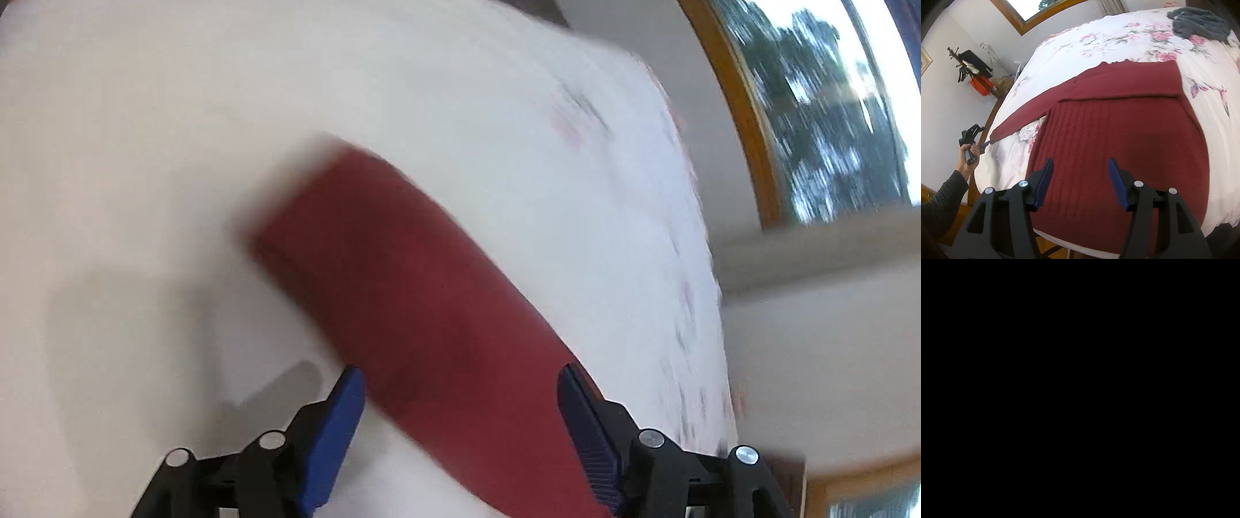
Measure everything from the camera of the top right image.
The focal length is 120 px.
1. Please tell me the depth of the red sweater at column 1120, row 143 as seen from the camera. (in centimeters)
About 26.2 centimeters
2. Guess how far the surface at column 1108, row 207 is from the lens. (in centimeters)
About 20.9 centimeters
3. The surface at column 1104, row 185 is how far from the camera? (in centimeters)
About 23.5 centimeters
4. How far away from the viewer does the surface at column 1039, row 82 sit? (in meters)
About 0.636 meters
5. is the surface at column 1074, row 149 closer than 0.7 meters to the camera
Yes
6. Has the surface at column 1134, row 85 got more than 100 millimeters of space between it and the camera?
Yes
